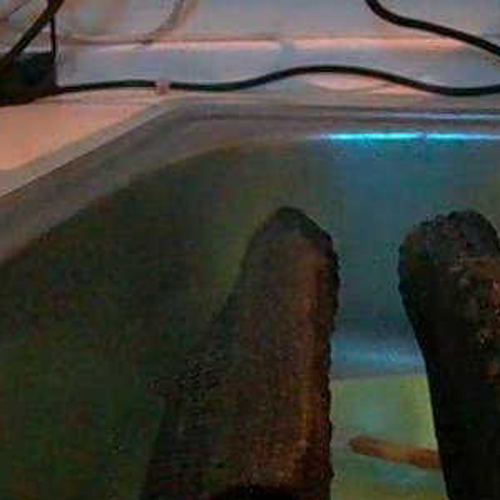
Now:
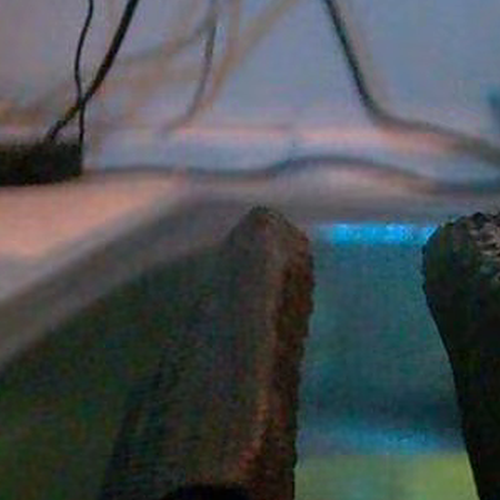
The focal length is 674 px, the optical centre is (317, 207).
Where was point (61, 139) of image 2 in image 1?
[32, 54]
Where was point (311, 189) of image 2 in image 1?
[306, 98]
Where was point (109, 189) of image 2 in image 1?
[87, 104]
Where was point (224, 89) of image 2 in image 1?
out of view
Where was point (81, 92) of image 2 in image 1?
out of view
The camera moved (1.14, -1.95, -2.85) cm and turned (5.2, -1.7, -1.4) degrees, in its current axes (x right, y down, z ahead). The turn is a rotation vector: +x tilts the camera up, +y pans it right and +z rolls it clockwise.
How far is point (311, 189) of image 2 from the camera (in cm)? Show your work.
In image 1: (306, 98)
Lens distortion: small
Without the rotation = (306, 98) rotated by (-5.2, 1.7, 1.4) degrees = (328, 160)
Parallax in y = 160 - 189 = -29 px
Pixels from centre = 160 - 207 = -47 px
Depth = (focal length * move down - pixels from centre * move ahead) / parallax = (674 * (-1.95) - (-47) * (-2.85)) / (-29) = (-1314.3 - 133.95) / (-29) = -1448.25 / (-29) = 49.9 cm
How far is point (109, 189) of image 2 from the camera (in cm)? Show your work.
In image 1: (87, 104)
Lens distortion: small
Without the rotation = (87, 104) rotated by (-5.2, 1.7, 1.4) degrees = (113, 161)
Parallax in y = 161 - 189 = -28 px
Pixels from centre = 161 - 207 = -46 px
Depth = (focal length * move down - pixels from centre * move ahead) / parallax = (674 * (-1.95) - (-46) * (-2.85)) / (-28) = (-1314.3 - 131.1) / (-28) = -1445.4 / (-28) = 51.6 cm
